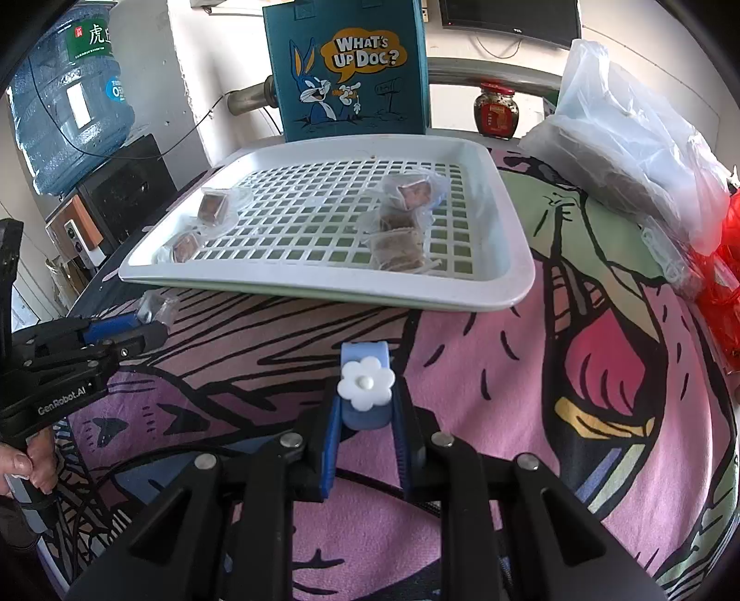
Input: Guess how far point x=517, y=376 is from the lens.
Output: Approx. 12.3 centimetres.
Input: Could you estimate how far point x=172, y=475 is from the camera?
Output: Approx. 10.4 centimetres.
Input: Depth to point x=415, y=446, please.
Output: Approx. 7.4 centimetres.
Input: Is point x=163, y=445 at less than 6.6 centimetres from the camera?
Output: No.
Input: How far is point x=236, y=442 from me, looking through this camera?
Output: Approx. 11.8 centimetres.
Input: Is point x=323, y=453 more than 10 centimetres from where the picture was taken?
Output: No.
